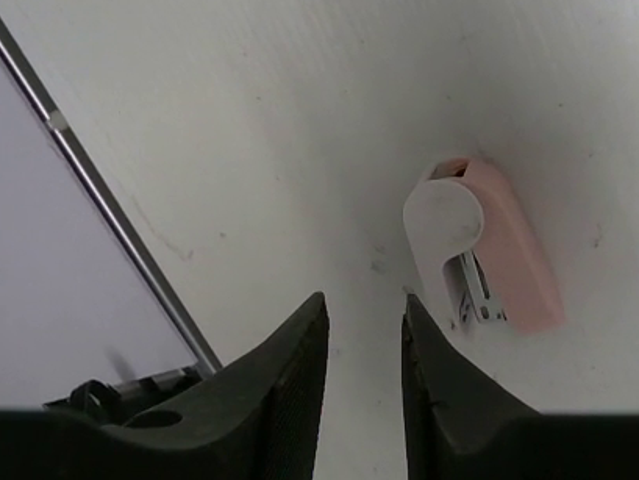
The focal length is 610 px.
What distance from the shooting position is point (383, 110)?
209 millimetres

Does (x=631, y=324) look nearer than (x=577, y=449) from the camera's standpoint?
No

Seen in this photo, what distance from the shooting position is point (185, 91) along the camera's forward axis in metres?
0.238

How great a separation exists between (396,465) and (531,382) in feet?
0.276

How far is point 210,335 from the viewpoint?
0.956ft

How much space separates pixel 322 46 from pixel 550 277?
11.2 cm

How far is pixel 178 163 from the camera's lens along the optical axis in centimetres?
25.4

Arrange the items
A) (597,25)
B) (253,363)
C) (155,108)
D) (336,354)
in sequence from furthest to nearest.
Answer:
(336,354)
(155,108)
(597,25)
(253,363)

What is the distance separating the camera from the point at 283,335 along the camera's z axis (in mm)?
119

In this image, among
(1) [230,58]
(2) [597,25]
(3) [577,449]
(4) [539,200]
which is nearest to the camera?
(3) [577,449]

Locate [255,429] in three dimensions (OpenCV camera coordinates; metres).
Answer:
(-0.008, 0.023, 0.076)

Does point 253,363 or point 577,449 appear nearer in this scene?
point 577,449

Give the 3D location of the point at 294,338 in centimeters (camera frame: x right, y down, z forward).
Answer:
(-0.4, 1.8, 11.6)

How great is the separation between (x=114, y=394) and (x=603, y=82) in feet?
0.852

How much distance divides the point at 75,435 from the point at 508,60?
177 mm

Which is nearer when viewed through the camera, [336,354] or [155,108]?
[155,108]

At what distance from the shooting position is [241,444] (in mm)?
68

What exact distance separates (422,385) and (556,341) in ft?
0.492

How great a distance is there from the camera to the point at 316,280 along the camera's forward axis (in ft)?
0.830

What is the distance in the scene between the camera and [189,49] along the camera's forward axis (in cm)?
22.9

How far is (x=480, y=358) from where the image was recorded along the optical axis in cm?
23.9

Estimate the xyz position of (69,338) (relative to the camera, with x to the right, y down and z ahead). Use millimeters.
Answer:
(-127, 50, 328)

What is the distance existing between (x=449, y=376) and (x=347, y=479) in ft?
0.744
